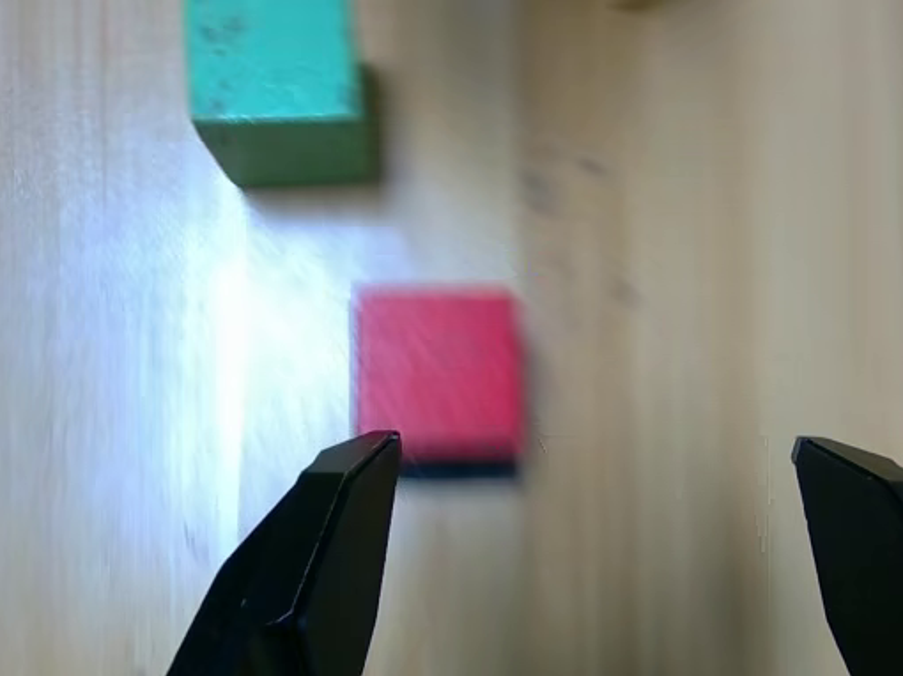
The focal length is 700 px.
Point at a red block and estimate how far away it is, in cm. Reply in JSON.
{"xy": [439, 353], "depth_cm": 17.0}
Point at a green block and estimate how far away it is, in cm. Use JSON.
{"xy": [284, 96], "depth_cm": 16.9}
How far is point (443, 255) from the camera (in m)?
0.21
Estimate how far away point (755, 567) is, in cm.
21.4
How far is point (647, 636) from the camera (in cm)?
20.7
